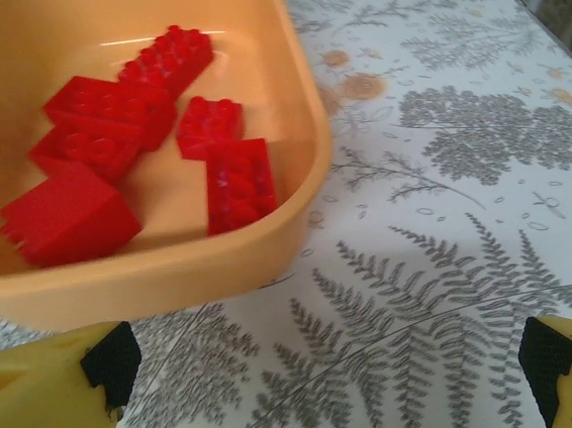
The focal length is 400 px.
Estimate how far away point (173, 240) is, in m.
0.19
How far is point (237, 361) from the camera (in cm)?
16.2
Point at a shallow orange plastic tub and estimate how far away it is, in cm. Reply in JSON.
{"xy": [82, 12], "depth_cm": 26.1}
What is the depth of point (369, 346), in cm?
16.8
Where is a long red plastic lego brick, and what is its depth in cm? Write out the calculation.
Pixel: (169, 65)
Edge pixels: (151, 45), (190, 82)
Span in the image = sqrt((190 - 151)^2 + (82 - 45)^2) = 54 px
Physical span ≈ 3.4 cm
Distance from the camera = focal length * physical span / span in the image = 400 * 3.4 / 54 = 25.2 cm
